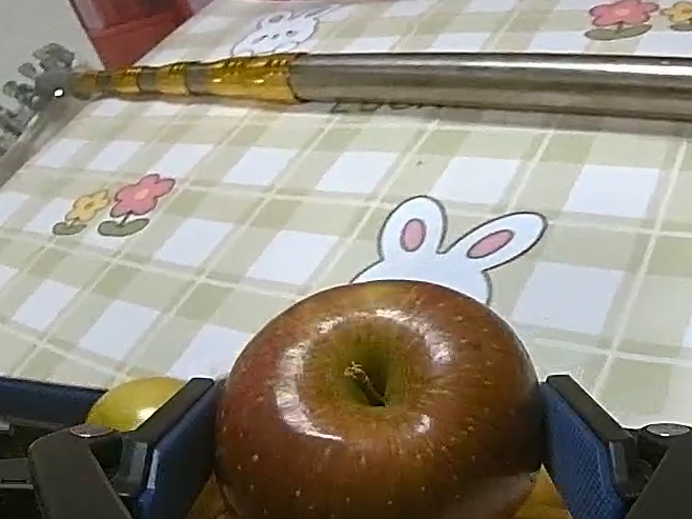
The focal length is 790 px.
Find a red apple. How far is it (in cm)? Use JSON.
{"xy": [377, 453], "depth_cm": 11.7}
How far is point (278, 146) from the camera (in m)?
0.44
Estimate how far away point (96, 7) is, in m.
0.93
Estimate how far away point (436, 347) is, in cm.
12.9
